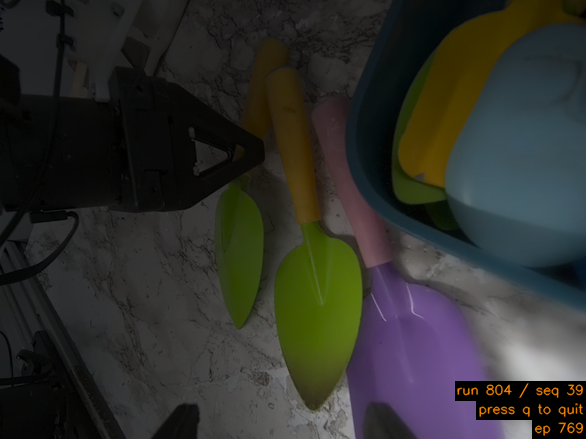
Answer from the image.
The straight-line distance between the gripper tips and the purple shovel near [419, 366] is 5 in.
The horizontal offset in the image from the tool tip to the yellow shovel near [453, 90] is 3 in right.
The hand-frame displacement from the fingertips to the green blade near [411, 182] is 3 in right, 2 in up and 4 in forward.
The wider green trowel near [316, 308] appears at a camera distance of 9 in.
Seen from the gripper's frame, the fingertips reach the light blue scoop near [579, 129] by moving 5 in right, 3 in up and 2 in forward.
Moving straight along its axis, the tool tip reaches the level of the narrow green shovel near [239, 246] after 6 in.
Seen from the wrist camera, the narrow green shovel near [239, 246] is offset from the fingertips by 1 in left.
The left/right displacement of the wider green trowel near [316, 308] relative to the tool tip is 1 in right.
